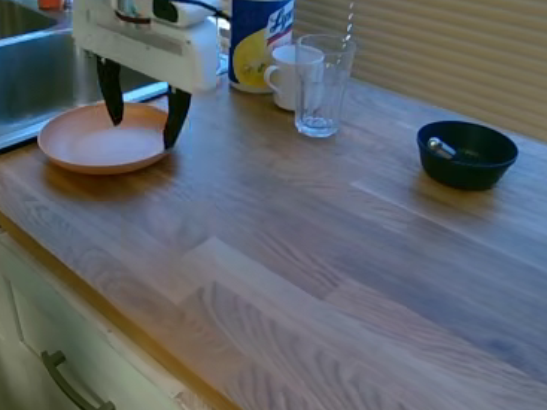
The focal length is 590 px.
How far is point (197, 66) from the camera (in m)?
0.614
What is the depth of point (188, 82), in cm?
63.7
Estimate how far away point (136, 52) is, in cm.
66.3
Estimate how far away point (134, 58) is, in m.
0.668
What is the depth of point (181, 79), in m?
0.641
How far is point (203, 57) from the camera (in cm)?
60.7
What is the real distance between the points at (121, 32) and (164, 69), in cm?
6.8
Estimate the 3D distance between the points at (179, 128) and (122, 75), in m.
0.100
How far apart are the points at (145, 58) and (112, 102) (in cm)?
10.2
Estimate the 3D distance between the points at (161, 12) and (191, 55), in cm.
5.3
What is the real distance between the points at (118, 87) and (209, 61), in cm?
16.2
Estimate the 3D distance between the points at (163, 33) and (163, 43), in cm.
1.4
